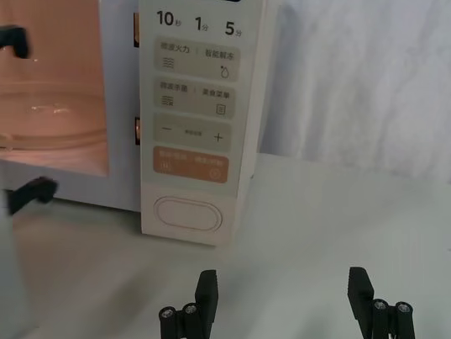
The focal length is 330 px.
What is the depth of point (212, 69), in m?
0.222
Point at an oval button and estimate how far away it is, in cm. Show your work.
Location: (175, 212)
Edge pixels: (155, 208), (222, 220)
Span in the image = √((222 - 155)² + (220 - 208)²) = 68 px
True span ≈ 5.6 cm
Distance from the camera = focal length · true span / span in the image = 330 · 5.6 / 68 = 27.2 cm
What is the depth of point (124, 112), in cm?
24.8
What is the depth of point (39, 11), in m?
0.470
